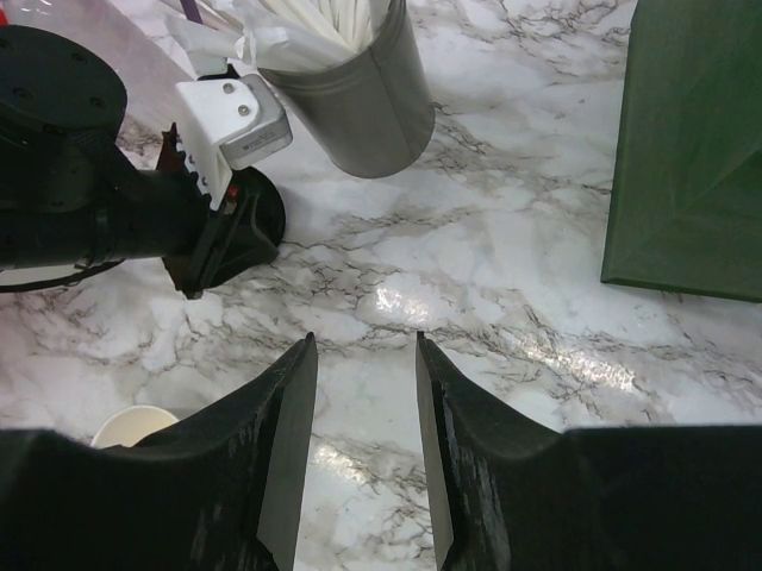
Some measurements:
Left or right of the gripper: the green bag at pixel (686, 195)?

right

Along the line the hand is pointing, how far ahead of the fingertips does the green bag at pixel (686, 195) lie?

6.9 cm

